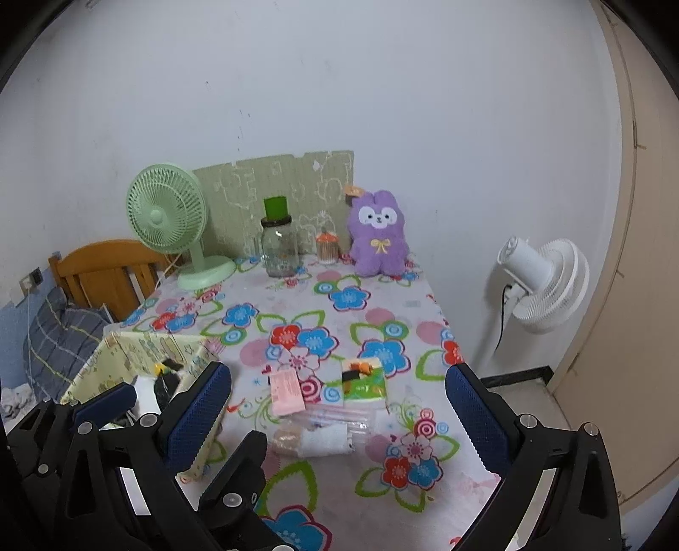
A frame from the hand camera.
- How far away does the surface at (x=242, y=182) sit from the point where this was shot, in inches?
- That's 24.8 in.
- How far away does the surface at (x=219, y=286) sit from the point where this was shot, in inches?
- That's 23.3 in.
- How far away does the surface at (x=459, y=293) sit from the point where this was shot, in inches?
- That's 31.0 in.
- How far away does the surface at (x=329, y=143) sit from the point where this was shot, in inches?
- That's 22.8 in.
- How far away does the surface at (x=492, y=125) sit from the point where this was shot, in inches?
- That's 20.4 in.
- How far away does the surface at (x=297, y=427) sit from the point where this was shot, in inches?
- That's 10.6 in.
